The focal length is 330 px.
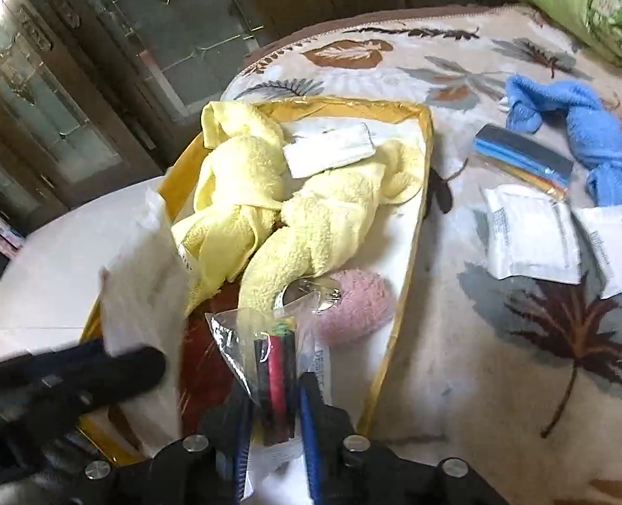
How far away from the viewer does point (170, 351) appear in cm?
12.8

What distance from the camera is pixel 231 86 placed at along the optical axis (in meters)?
0.49

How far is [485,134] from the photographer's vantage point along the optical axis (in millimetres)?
211

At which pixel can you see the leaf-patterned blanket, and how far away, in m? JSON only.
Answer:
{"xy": [515, 441], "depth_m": 0.115}

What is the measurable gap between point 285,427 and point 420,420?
0.07 metres

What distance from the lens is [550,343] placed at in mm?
138

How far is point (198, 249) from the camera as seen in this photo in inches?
7.43

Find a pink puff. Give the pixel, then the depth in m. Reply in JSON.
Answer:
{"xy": [356, 303], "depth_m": 0.154}

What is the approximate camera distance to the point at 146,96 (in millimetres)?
1042

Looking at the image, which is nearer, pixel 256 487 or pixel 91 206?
pixel 256 487

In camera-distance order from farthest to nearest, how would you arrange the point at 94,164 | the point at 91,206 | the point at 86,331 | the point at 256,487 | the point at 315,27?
the point at 91,206 > the point at 94,164 > the point at 315,27 > the point at 86,331 > the point at 256,487

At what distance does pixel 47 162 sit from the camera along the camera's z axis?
1.21 metres

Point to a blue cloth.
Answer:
[594, 135]

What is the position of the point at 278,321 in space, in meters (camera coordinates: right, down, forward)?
(-0.011, 0.024, 0.113)

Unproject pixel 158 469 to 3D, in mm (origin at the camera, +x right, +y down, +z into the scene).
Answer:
(-35, 50, 57)

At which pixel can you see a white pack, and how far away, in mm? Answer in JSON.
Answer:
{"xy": [327, 148], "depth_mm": 188}

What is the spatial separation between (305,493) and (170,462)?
3.82 inches

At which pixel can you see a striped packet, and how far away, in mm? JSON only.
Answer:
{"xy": [523, 153], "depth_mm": 191}

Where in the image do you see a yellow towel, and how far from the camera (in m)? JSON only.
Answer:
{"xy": [313, 226], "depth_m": 0.158}

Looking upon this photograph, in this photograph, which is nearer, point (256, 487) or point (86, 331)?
point (256, 487)

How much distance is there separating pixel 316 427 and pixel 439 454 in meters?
0.08

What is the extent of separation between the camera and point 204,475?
6.3cm

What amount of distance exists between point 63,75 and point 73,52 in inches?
4.10
